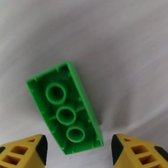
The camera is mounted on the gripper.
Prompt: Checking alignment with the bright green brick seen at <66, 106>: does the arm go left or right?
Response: left

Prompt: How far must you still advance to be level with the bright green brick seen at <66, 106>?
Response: roughly 0.005 m

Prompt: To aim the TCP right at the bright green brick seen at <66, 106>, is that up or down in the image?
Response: up

